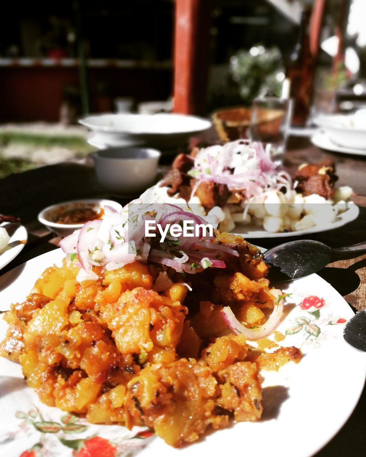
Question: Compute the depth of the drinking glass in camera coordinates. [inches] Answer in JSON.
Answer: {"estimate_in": 38.6}

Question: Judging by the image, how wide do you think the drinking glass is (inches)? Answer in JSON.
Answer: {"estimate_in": 2.6}

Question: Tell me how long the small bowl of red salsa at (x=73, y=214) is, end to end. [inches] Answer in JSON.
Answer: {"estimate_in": 3.4}

